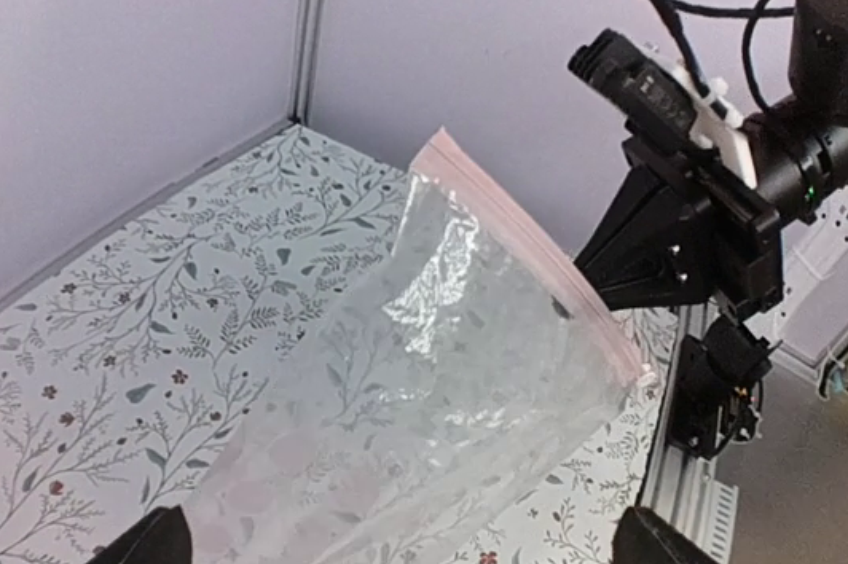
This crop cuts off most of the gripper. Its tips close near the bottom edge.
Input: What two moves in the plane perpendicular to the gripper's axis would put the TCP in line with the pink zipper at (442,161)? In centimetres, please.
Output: 1.6 centimetres right; 3.4 centimetres up
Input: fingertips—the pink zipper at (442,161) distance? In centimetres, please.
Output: 15.0 centimetres
